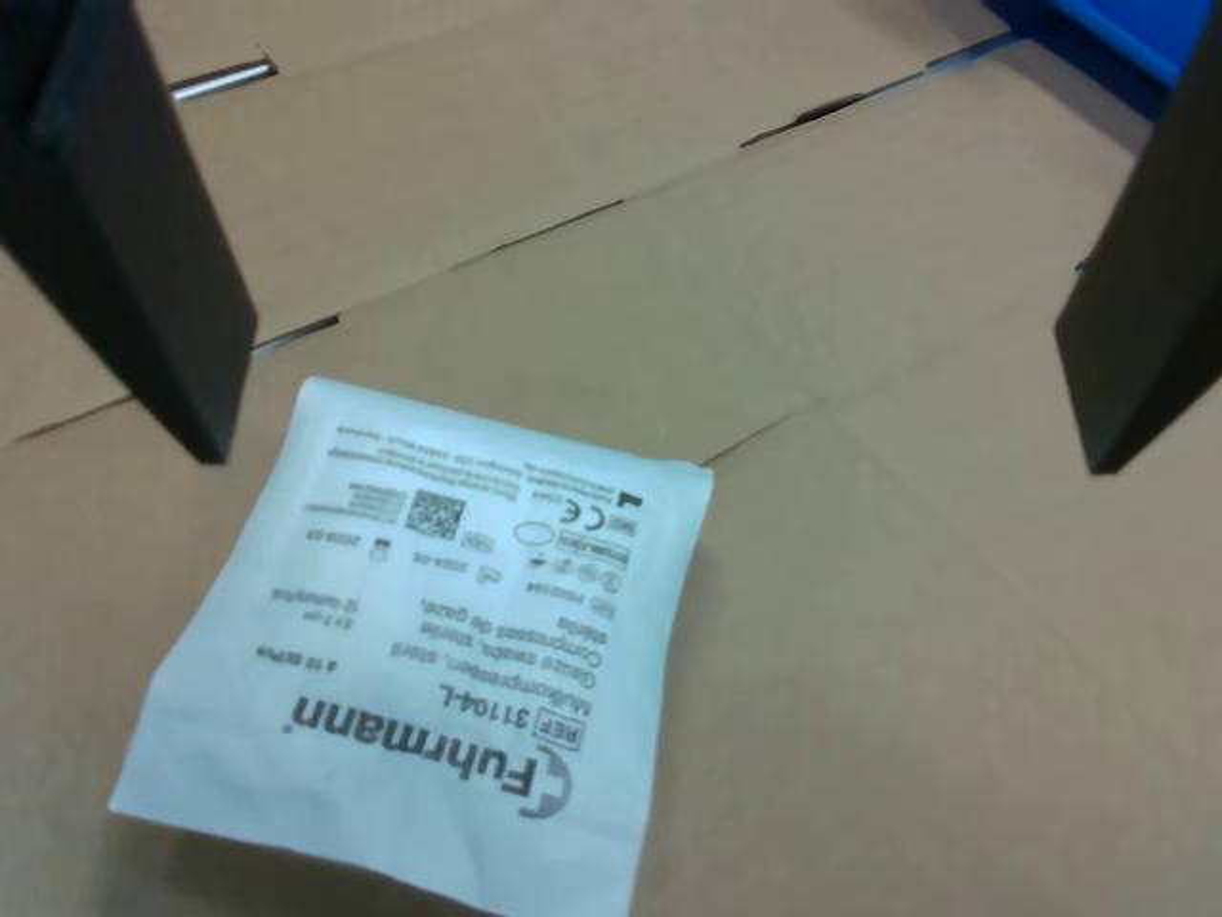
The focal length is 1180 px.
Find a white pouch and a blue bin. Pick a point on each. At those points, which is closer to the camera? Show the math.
White pouch: pixel (409, 688), depth ≈ 17.2 cm
Blue bin: pixel (1156, 33), depth ≈ 34.3 cm
Depths: 17.2 < 34.3
Closer to the camera: white pouch
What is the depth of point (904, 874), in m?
0.203
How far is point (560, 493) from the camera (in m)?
0.198
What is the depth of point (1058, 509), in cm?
26.0
